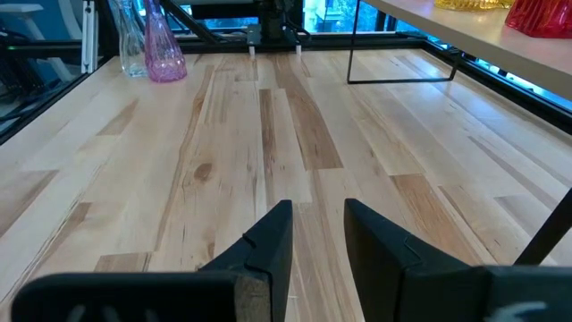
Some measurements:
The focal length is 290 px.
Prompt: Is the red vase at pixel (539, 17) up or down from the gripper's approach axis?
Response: up

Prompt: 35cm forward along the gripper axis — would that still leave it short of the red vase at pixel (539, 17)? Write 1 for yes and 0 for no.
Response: 0

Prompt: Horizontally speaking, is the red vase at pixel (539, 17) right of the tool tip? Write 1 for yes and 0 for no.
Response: 1

